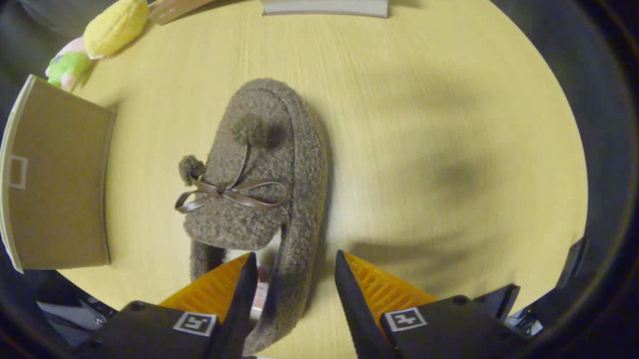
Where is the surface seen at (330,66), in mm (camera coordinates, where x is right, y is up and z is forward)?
(15, 138, 224)

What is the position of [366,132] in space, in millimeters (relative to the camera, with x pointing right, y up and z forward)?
(43, 49, 209)

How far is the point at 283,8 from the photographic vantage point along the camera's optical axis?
0.758 ft

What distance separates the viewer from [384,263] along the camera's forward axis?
0.622 feet

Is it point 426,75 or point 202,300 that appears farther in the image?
point 426,75

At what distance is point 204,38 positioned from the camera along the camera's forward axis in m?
0.253

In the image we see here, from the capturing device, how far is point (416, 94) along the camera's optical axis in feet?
0.692

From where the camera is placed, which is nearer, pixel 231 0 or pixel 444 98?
pixel 444 98

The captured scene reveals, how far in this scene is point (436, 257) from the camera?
0.615 feet

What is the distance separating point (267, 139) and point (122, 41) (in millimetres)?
465

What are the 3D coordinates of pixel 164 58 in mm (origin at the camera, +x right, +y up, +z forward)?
(-237, 213, 258)

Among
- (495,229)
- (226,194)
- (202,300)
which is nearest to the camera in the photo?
(202,300)

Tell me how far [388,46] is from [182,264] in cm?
35.8

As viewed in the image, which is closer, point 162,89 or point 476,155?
point 476,155

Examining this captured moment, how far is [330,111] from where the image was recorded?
0.215m

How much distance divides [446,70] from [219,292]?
303 mm

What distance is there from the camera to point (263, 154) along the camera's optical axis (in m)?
0.141

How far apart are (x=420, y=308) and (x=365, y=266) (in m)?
0.056

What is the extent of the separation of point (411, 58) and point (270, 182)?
0.727 feet

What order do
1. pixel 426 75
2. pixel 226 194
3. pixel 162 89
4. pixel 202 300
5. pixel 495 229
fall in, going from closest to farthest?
pixel 202 300 → pixel 226 194 → pixel 495 229 → pixel 426 75 → pixel 162 89

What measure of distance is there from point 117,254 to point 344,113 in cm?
35.6

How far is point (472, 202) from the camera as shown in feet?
0.631

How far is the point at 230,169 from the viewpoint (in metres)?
0.136
